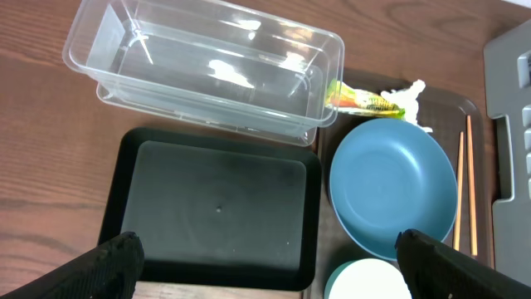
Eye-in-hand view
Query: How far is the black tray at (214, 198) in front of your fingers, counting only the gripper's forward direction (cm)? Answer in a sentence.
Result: Measured along the approach axis, the fingertips are short of the black tray at (214, 198) by 24.3 cm.
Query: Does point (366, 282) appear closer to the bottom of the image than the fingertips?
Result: Yes.
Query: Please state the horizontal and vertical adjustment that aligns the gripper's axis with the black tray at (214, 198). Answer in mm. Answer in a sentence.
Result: The in-plane displacement from the gripper axis to the black tray at (214, 198) amounts to 75 mm to the left and 158 mm down.
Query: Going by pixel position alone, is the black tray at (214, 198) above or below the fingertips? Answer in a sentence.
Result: In the picture, the black tray at (214, 198) is above the fingertips.
